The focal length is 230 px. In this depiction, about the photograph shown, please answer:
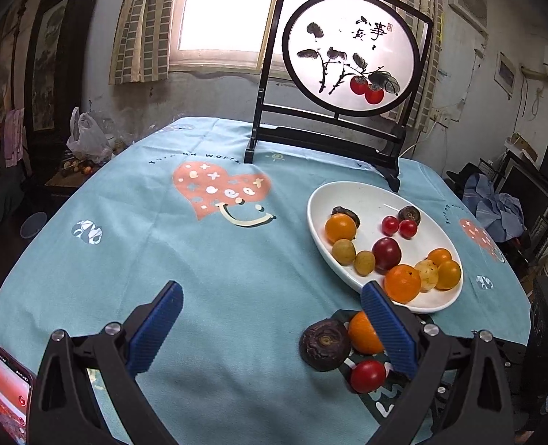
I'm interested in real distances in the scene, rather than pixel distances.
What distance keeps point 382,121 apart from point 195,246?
1147 millimetres

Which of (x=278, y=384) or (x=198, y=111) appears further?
(x=198, y=111)

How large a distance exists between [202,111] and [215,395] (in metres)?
1.16

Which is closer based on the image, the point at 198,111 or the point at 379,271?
the point at 379,271

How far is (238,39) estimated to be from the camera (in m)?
0.84

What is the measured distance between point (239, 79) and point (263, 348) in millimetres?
1095

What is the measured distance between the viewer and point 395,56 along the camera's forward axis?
12.83 inches

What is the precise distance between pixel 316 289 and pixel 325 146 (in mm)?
366

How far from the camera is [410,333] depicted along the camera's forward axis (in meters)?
0.07

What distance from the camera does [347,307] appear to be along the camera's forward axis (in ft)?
0.69

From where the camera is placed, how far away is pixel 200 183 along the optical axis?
12.74 inches

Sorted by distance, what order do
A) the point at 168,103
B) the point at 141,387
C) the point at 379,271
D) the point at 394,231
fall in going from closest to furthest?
the point at 141,387
the point at 379,271
the point at 394,231
the point at 168,103

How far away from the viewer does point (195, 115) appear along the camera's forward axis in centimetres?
100.7

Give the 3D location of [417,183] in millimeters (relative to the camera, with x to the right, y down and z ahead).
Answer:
(402, -108, 528)

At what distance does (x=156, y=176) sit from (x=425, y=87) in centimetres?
113.3

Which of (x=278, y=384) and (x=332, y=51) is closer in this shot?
(x=278, y=384)

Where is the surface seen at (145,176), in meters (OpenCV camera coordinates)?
(-0.199, -0.071, 0.302)

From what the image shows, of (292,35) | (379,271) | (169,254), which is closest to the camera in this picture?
(169,254)

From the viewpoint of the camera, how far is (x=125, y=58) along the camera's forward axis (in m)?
0.61

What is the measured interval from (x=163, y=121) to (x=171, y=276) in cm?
111.5

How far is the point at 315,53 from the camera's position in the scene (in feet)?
1.22

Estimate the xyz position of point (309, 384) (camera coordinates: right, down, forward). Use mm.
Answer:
(30, 133, 147)

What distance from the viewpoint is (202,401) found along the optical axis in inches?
4.78
